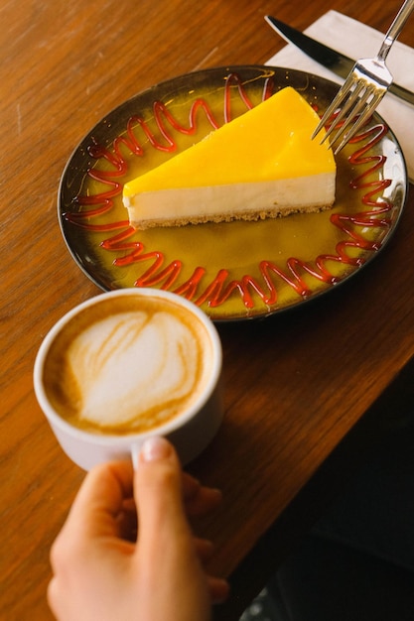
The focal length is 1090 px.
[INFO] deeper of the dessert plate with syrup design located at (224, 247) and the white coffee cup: The dessert plate with syrup design
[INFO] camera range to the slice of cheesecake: 65.5 cm
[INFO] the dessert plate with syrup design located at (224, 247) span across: 20.2 cm
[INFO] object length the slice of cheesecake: 12.5 cm
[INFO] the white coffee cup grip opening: 9.3 cm
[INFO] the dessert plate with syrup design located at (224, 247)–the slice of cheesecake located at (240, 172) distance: 4.9 cm
